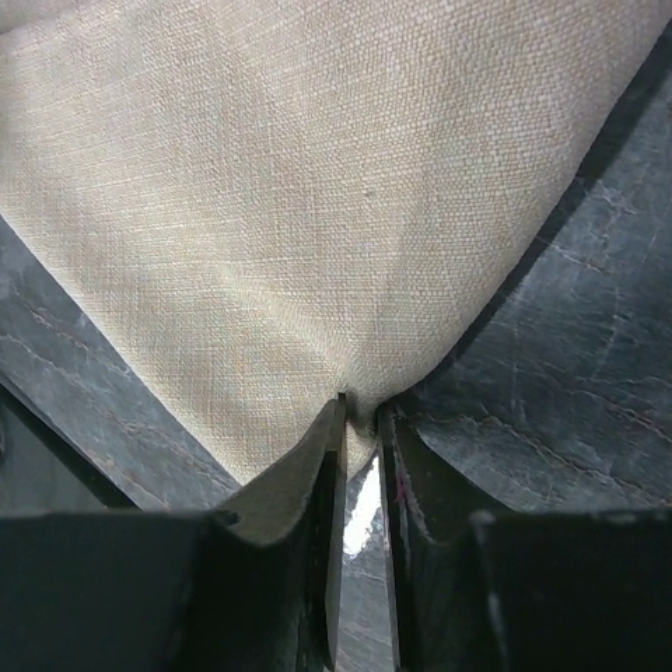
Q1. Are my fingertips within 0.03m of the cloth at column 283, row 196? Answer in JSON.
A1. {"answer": false}

